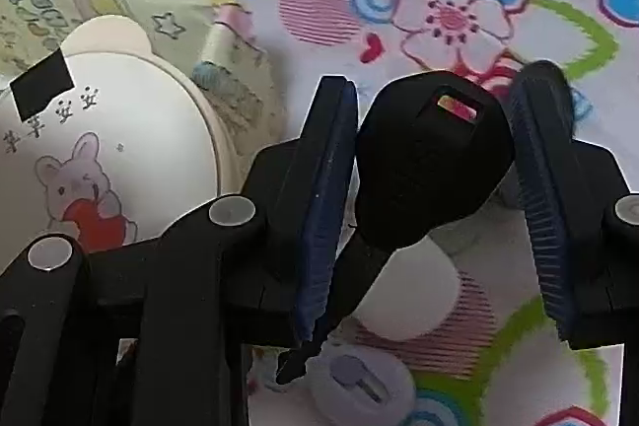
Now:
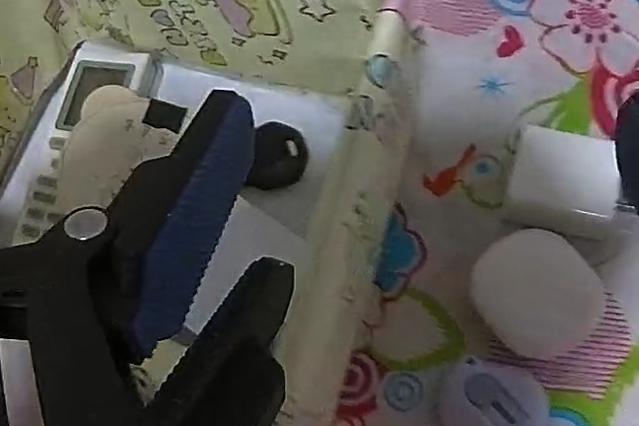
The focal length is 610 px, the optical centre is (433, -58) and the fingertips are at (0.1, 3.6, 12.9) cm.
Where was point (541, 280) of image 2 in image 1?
[399, 268]
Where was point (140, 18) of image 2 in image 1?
[36, 47]
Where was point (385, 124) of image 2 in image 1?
[220, 126]
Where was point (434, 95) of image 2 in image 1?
[298, 102]
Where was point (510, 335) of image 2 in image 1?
[370, 319]
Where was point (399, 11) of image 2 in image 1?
[228, 23]
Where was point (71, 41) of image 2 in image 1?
out of view
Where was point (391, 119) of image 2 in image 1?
[230, 121]
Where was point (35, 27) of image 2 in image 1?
out of view
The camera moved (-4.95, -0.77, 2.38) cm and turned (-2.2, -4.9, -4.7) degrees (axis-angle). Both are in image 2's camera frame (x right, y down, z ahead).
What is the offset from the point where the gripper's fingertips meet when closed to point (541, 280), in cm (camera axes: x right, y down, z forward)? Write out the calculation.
Match in image 1: (399, 268)
Lens distortion: too large to triangulate
Depth ≈ 20.9 cm
Right of the camera ≈ 4.2 cm
Down from the camera ≈ 13.2 cm
Offset = (right, down, depth) - fingertips = (4.2, 13.2, 20.9) - (0.1, 3.6, 12.9) = (4.1, 9.6, 8.0) cm
Between the fingers? no
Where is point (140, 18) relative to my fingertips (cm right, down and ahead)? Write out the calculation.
Match in image 1: (36, 47)
Lens distortion: too large to triangulate
Depth ≈ 25.6 cm
Right of the camera ≈ -13.5 cm
Down from the camera ≈ 3.5 cm
Offset = (right, down, depth) - fingertips = (-13.5, 3.5, 25.6) - (0.1, 3.6, 12.9) = (-13.6, -0.1, 12.7) cm
Between the fingers? no
